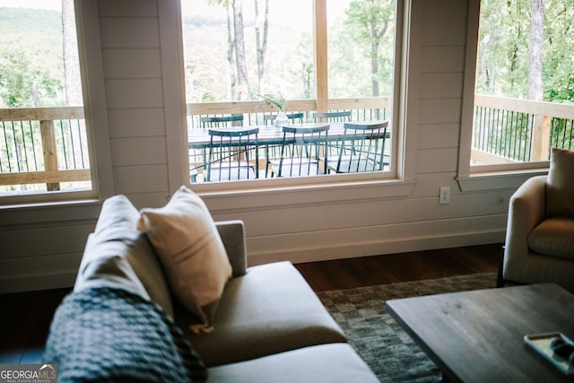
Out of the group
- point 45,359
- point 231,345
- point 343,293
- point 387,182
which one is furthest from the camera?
point 387,182

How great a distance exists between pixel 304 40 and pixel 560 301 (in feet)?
7.40

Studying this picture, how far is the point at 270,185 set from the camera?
350cm

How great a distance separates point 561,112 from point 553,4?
0.83 metres

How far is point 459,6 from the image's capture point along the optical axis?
3455mm

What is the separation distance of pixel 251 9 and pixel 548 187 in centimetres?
219

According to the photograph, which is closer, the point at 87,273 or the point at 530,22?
the point at 87,273

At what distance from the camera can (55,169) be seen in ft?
10.4

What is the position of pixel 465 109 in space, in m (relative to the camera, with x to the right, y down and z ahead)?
(1.29, -0.59, 3.62)

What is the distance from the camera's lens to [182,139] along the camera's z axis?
127 inches

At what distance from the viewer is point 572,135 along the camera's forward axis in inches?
158

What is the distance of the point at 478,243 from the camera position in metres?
3.89

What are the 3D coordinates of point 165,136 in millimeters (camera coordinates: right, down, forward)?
(-776, -349, 3178)

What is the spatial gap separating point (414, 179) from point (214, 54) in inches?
65.8

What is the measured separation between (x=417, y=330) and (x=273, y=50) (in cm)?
218

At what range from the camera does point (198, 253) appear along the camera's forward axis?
5.91 feet

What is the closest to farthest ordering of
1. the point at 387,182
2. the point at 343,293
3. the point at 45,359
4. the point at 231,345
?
the point at 45,359 < the point at 231,345 < the point at 343,293 < the point at 387,182

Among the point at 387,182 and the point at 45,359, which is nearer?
the point at 45,359

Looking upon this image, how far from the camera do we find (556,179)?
9.94 feet

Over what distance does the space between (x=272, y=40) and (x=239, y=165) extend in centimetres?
87

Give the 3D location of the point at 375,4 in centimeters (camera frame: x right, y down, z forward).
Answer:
(62, -130, 348)

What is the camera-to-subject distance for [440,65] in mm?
3514

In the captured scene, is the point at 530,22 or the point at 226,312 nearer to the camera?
the point at 226,312
